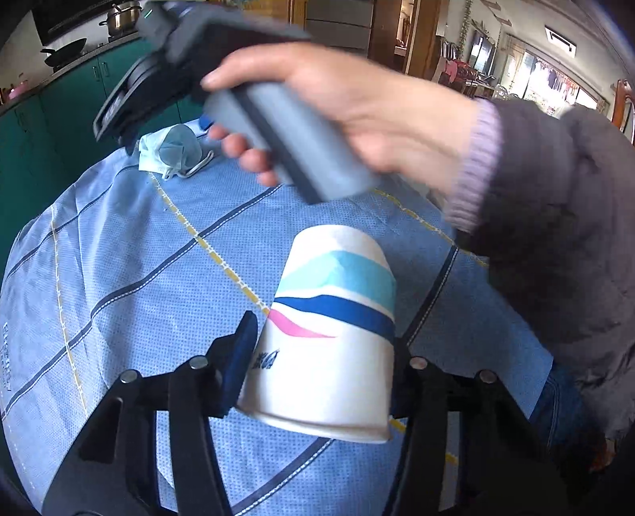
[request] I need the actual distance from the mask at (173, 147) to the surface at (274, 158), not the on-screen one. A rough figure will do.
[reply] 7 inches
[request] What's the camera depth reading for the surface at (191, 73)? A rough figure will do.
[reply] 4 inches
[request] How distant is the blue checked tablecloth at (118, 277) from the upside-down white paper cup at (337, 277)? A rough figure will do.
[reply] 7 inches
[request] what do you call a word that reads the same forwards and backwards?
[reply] it's called a palindrome.
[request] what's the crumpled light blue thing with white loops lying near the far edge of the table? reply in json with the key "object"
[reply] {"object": "face mask"}
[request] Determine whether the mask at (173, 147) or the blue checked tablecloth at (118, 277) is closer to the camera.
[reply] the blue checked tablecloth
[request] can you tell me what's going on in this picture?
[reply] a black gripper holds a striped paper cup over a table with a blue cloth, while someone's hand holds a grey and black device above it in a home with a kitchen behind.
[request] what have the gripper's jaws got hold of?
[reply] a white paper cup
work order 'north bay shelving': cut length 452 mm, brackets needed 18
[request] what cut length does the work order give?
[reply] the cut length is 452 mm.
